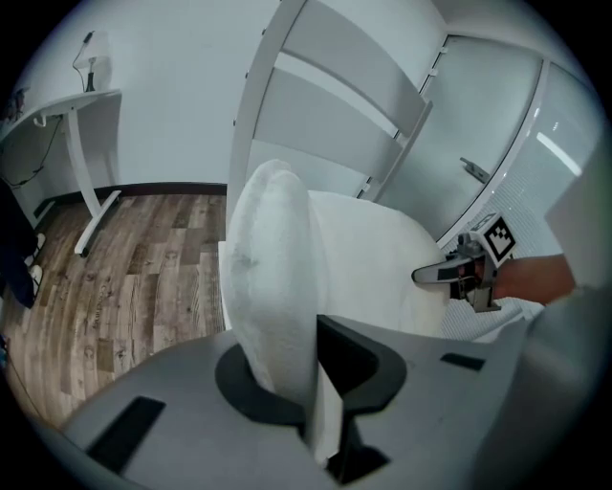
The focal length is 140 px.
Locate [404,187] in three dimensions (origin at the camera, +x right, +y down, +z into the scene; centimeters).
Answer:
(92.2, -53.4, 113.2)

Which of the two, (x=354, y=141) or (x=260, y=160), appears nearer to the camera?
(x=354, y=141)

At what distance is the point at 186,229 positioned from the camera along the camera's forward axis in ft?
2.432

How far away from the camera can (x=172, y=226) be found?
70.8 cm

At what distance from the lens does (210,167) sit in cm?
88.7

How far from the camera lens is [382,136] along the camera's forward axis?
247 millimetres

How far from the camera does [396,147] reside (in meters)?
0.281

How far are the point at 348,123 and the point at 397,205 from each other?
4.293ft

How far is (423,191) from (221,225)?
1605 mm

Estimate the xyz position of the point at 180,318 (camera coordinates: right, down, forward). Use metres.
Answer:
(-0.527, 0.310, 0.455)

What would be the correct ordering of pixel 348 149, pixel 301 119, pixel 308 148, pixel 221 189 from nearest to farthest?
pixel 301 119 < pixel 308 148 < pixel 348 149 < pixel 221 189

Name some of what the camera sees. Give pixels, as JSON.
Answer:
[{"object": "white desk", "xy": [68, 102]}]

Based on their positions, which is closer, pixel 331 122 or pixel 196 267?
pixel 331 122

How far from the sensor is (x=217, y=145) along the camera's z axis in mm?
796

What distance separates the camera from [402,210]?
46.94 inches

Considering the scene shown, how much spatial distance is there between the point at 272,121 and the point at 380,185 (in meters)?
0.301

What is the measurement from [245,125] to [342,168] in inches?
53.52

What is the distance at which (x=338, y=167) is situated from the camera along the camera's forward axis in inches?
49.73
